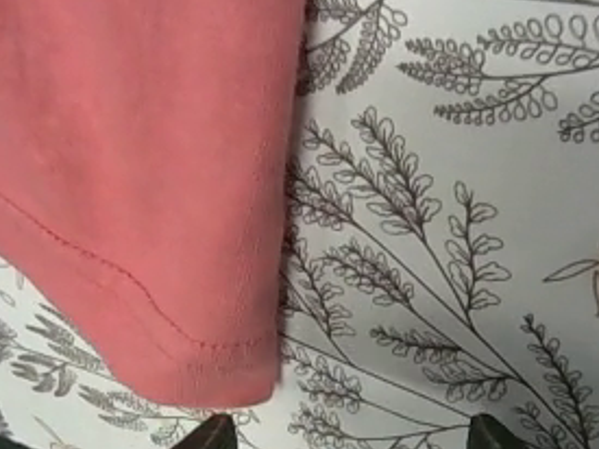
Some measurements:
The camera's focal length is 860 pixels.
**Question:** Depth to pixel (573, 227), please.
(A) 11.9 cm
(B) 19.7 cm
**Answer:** (A)

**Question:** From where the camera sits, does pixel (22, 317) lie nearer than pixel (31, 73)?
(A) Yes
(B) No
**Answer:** (B)

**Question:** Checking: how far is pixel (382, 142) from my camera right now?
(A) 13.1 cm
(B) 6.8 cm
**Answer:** (A)

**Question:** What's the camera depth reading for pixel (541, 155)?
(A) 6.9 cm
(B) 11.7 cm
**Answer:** (B)

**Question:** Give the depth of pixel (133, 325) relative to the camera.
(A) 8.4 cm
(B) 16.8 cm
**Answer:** (B)

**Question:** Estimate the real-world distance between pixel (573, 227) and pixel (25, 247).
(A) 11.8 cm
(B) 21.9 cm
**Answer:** (A)

